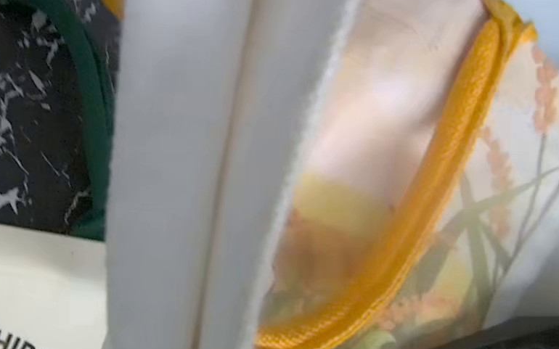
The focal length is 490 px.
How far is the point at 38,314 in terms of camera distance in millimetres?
269

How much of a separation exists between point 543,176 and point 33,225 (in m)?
0.272

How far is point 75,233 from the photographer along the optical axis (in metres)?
0.298

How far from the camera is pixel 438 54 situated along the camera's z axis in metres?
0.217

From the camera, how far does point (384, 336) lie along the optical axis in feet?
0.732

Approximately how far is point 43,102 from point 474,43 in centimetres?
24.3

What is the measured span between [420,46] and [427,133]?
3.3cm

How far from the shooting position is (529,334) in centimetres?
22.6

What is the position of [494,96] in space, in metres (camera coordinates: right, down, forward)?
(0.090, -0.032, 0.239)

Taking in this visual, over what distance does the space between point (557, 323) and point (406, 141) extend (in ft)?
0.303

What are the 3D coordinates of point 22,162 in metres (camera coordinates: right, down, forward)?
(-0.162, -0.007, 0.280)

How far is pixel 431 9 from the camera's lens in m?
0.215

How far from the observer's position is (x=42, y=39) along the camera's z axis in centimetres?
30.0

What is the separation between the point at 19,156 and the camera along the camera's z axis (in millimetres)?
279

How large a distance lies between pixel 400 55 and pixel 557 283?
5.11 inches

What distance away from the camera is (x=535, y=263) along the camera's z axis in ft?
0.838

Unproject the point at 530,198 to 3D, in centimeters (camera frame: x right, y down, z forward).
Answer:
(10.9, 1.0, 25.1)
